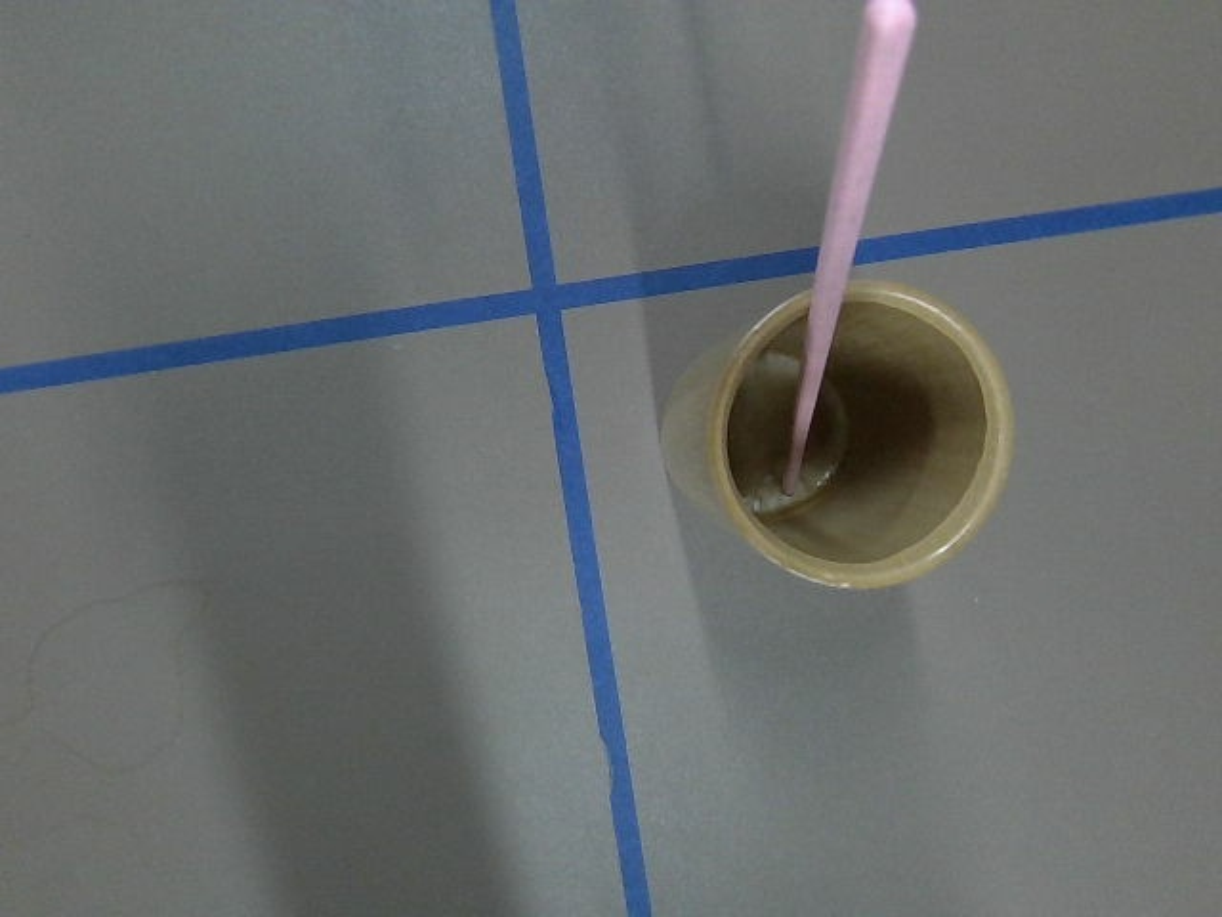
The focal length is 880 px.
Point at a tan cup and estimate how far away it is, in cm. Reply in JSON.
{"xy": [909, 449], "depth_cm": 28.9}
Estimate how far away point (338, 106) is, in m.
0.346
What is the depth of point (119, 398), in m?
0.348
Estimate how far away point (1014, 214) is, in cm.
36.1
